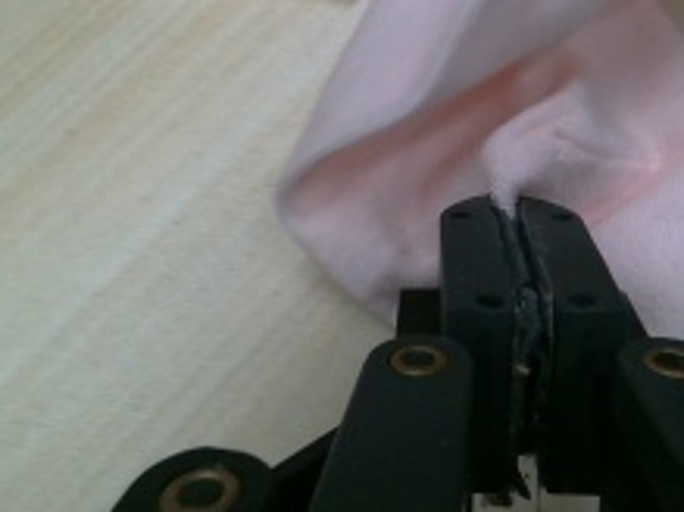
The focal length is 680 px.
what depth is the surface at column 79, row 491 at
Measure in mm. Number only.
118
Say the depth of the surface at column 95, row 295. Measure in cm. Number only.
12.5
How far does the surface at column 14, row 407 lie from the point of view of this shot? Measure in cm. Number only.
12.3
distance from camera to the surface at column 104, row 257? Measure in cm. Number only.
12.6
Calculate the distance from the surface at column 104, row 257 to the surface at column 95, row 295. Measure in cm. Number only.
0.7
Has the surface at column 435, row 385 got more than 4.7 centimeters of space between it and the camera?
Yes
